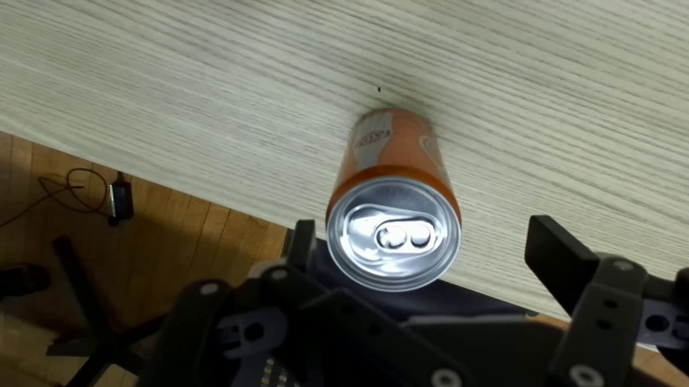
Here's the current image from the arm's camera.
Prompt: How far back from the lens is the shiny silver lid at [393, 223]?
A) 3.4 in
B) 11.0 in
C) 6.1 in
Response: C

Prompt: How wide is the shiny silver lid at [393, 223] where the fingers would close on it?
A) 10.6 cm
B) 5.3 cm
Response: B

